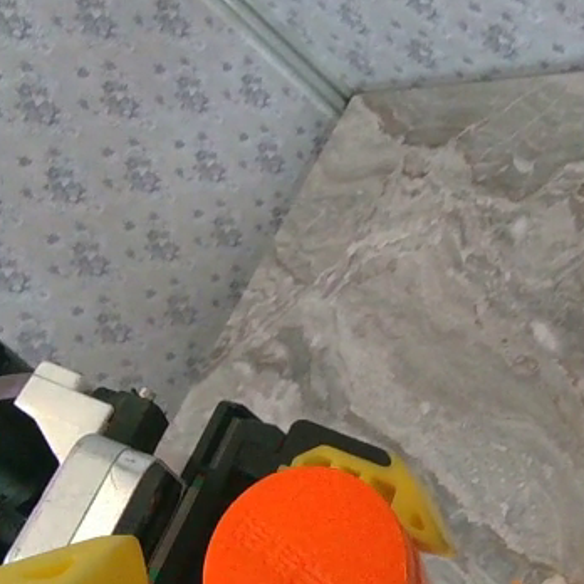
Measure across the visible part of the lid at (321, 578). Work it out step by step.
Real size ≈ 5.1 cm
Opposite edges: (203, 578), (417, 578)
Apparent size = 417 - 203 = 214 px
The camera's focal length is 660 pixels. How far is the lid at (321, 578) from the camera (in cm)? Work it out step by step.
Distance from the camera = focal length * real size / apparent size = 660 * 5.1 / 214 = 15.7 cm
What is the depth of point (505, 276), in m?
0.54
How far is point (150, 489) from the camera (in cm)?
18.6
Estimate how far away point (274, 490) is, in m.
0.16
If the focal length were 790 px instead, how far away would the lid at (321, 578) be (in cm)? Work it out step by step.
Distance from the camera = focal length * real size / apparent size = 790 * 5.1 / 214 = 18.8 cm
